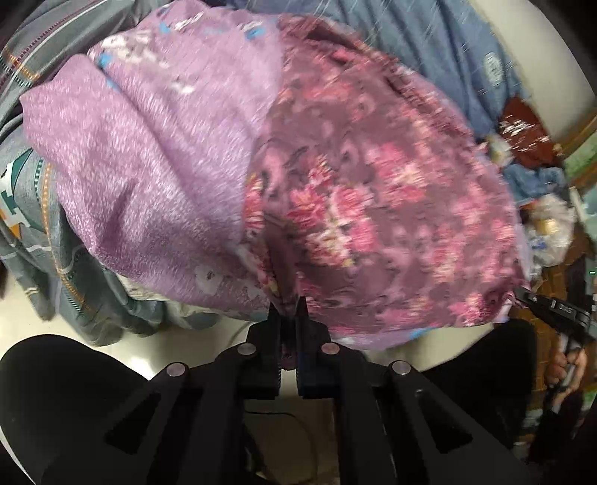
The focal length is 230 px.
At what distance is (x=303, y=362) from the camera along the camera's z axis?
0.071 m

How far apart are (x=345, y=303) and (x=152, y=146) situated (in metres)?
0.145

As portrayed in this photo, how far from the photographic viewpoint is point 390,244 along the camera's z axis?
144 mm

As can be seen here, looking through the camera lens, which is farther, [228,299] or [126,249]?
[228,299]

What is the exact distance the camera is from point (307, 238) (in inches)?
5.00

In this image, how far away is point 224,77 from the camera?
130mm

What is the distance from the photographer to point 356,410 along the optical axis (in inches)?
1.88

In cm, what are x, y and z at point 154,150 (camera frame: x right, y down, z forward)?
(-6.8, -4.7, 9.4)

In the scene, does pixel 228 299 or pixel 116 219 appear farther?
pixel 228 299

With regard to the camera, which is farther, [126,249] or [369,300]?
[369,300]

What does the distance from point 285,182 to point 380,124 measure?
120 mm

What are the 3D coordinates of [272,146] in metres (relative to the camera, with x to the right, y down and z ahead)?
(-0.010, -0.056, 0.123)

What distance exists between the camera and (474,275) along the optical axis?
0.164 meters

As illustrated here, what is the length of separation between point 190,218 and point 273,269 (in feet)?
0.158

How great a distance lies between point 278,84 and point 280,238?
0.129 metres

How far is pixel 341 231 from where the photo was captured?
133 mm

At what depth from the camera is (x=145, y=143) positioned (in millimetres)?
91

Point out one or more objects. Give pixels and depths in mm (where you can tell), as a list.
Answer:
- lilac flowered blanket [157,149]: 95 mm
- maroon floral garment [373,194]: 144 mm
- grey patterned quilt [33,208]
- pale floor [209,335]
- blue striped sheet [428,44]
